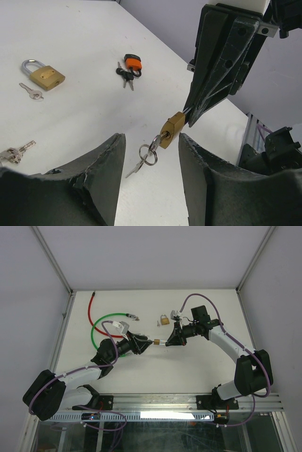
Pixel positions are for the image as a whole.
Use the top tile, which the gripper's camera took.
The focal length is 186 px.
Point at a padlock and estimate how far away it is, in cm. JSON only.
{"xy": [172, 128], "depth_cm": 16.2}
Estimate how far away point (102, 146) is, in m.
0.110
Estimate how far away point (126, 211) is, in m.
0.283
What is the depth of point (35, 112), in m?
0.308
